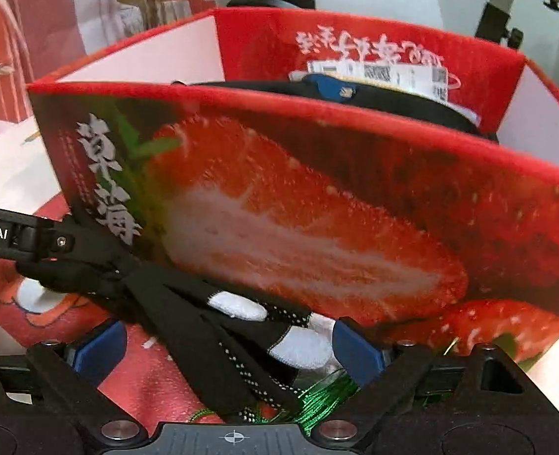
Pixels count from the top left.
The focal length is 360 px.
The spot at (102, 112) sits 0.16m from the camera.
Checking the spot at (75, 325) against the spot at (175, 333), the farther from the camera turns out to be the spot at (75, 325).
From the look of it, the spot at (264, 406) is 0.15m from the camera.
Taking depth into account, the spot at (75, 325) and the spot at (175, 333) are 0.09m apart.
